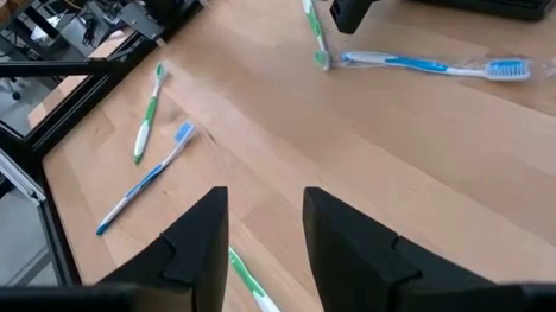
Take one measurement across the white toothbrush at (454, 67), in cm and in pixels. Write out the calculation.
Physical size ~ 17.6 cm
Opposite edges: (342, 62), (529, 71)
Size in pixels = sqrt((529 - 342)**2 + (71 - 62)**2) = 187 px
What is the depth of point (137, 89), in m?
0.646
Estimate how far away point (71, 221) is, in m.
0.532
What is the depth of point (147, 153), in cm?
53.4
